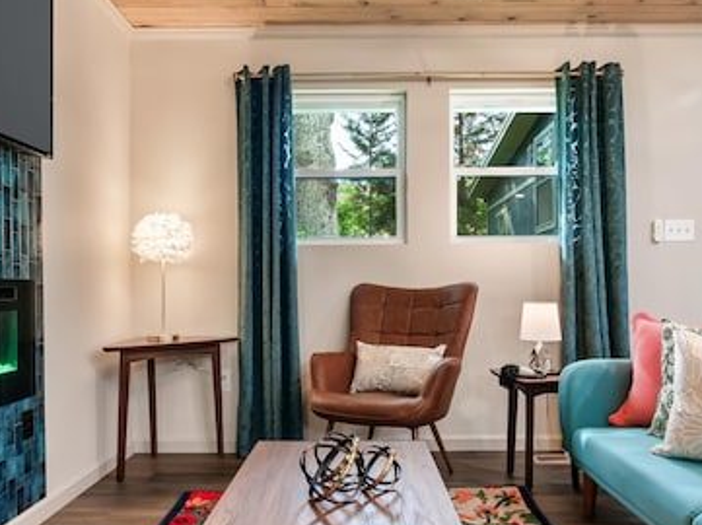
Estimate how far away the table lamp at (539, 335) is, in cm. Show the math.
Endpoints: (540, 301), (540, 375)
Physical span: about 37.0 cm
Apparent span = 375 - 301 = 74 px
Focal length: about 620 px
Distance from the camera = focal length * physical span / apparent span = 620 * 37.0 / 74 = 310.0 cm
